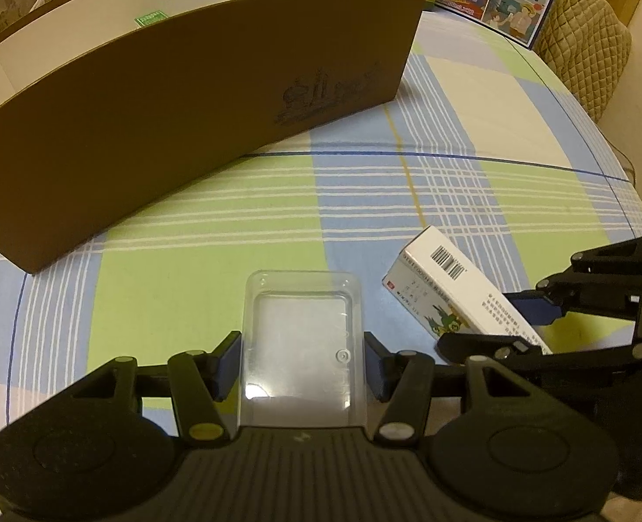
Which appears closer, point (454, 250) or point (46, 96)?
point (46, 96)

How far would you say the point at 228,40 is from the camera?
0.136 meters

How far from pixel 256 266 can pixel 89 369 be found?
0.122 meters

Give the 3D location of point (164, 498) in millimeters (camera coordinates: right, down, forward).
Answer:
(-25, 39, 38)

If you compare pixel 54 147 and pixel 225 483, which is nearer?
pixel 225 483

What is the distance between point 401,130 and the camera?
25.5 centimetres

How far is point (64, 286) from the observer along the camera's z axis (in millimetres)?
167

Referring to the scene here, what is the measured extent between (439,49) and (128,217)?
0.410m

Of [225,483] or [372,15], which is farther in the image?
[372,15]

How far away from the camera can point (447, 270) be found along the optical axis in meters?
0.157

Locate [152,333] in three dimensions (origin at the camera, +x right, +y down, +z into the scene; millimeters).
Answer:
(-95, 41, 164)

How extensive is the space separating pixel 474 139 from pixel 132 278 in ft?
0.987

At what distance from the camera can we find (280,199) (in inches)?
8.38

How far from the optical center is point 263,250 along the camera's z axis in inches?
7.67

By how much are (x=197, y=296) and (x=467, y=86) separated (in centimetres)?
35.0

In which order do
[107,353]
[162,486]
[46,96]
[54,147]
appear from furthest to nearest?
[107,353] > [54,147] > [46,96] > [162,486]

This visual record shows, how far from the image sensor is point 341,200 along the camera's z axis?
0.217m

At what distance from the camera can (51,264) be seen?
0.172 metres

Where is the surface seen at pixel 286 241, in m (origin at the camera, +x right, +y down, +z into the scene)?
(-0.021, -0.012, 0.199)

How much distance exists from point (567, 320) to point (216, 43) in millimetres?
294

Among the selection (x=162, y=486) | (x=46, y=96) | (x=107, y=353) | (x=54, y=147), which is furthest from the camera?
(x=107, y=353)

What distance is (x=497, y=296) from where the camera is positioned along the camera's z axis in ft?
0.496

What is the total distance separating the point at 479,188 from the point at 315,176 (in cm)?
13.3
